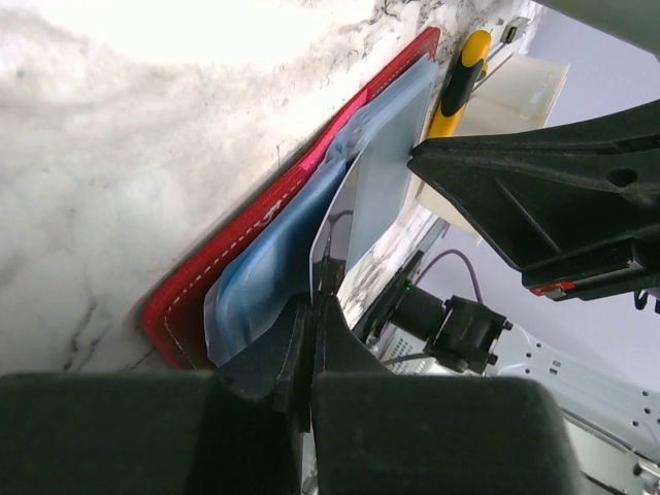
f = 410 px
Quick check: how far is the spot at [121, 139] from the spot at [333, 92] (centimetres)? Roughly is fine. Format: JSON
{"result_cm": 7}
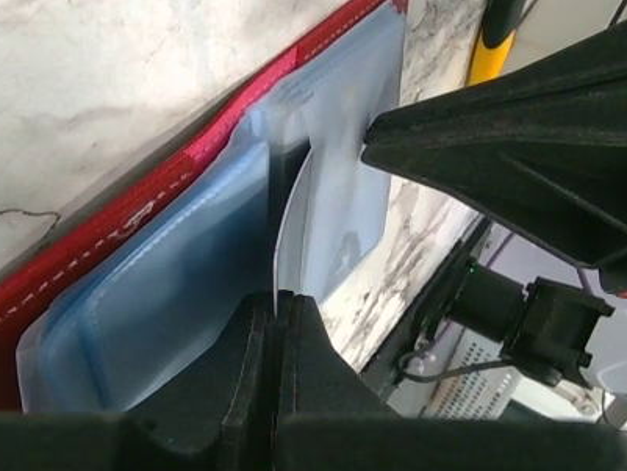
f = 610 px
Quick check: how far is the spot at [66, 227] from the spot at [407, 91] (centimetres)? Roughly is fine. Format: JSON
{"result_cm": 16}
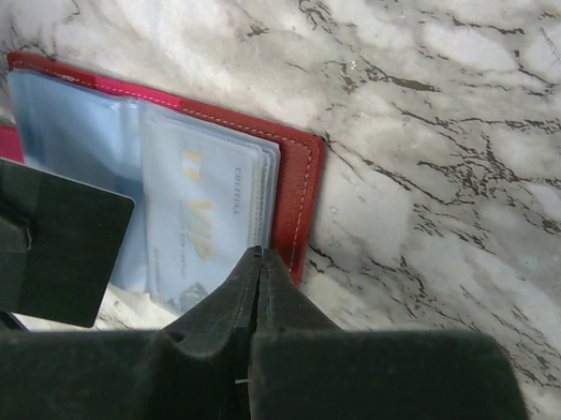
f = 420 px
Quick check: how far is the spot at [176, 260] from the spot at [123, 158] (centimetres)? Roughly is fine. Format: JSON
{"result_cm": 5}
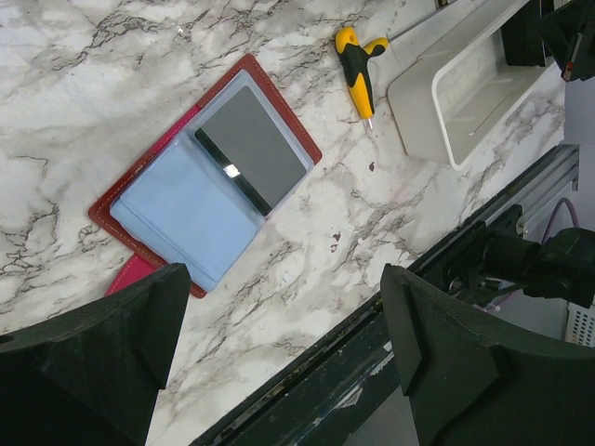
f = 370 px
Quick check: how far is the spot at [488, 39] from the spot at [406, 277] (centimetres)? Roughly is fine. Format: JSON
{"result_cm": 43}
